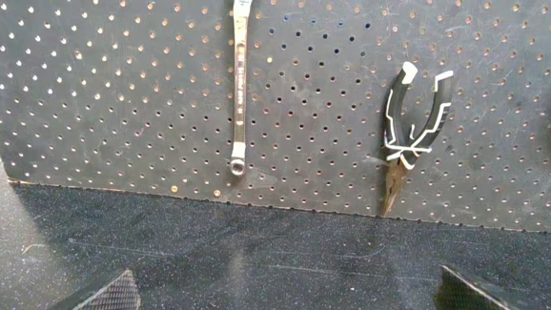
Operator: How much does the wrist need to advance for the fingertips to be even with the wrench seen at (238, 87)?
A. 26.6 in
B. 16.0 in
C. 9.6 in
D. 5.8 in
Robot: C
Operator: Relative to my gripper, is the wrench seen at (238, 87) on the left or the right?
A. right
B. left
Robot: B
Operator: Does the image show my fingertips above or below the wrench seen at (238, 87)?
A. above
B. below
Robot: B
